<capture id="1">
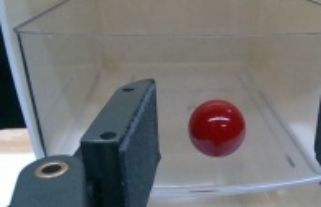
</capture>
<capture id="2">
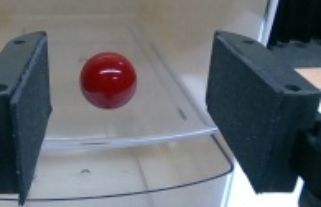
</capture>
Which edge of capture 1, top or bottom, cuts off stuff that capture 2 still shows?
bottom
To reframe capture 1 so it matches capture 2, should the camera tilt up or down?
down
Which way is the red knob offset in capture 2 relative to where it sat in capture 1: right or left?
left
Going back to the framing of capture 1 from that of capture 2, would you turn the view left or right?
left
